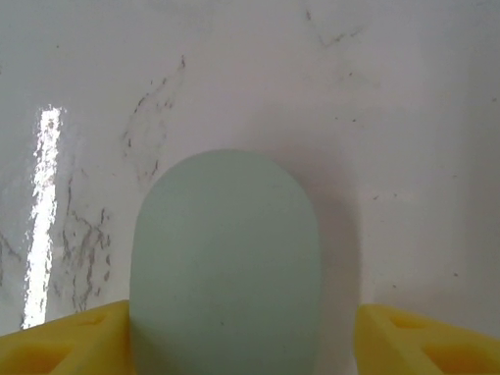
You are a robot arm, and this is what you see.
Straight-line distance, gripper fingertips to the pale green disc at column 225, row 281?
20 millimeters
